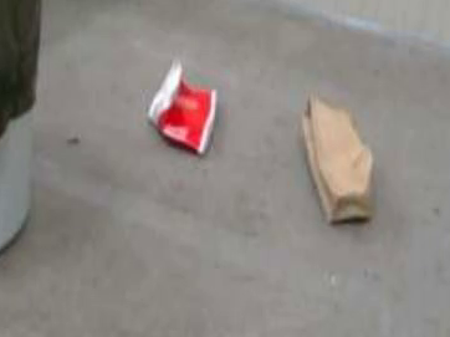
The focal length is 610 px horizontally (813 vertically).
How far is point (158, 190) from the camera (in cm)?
86.2
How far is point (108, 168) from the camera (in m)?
0.896
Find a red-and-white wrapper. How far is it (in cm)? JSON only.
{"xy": [180, 107], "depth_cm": 100.2}
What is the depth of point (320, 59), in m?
1.275
